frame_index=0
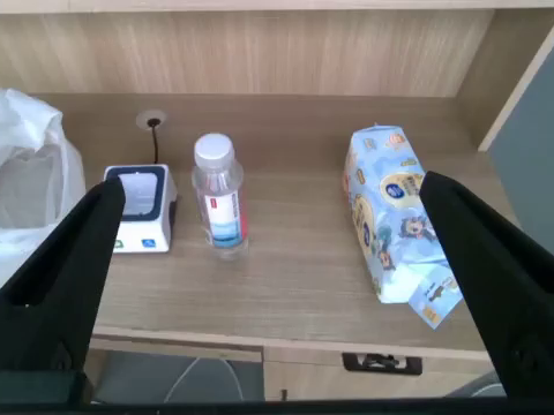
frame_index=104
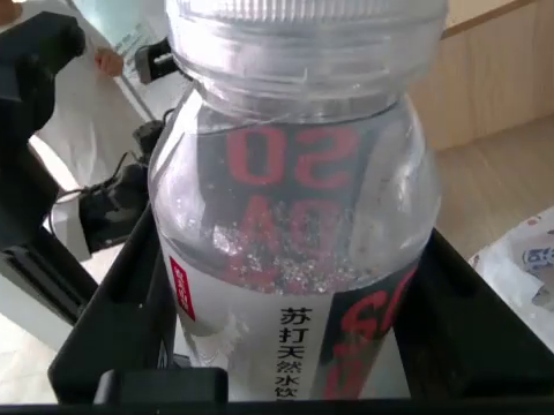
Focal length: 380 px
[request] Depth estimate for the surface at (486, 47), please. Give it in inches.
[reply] The depth is 26.7 inches.
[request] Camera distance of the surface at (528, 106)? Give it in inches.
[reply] 28.9 inches, roughly.
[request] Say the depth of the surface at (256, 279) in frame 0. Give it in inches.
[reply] It's roughly 19.9 inches from the lens.
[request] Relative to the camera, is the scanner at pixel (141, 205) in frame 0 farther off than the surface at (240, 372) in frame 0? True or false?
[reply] false
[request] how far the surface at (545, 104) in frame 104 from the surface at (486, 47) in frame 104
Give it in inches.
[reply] About 6.3 inches apart.
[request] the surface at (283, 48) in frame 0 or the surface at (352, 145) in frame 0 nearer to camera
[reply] The surface at (352, 145) in frame 0 is the nearer one.
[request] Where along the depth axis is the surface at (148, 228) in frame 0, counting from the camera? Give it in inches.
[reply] It's about 19.0 inches away.
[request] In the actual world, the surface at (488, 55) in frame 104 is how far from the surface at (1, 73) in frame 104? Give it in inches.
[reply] ~29.1 inches
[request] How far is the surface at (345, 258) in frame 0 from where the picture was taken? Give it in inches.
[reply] Roughly 20.9 inches from the viewpoint.
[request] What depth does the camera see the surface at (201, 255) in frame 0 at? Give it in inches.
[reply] It's roughly 20.6 inches from the lens.
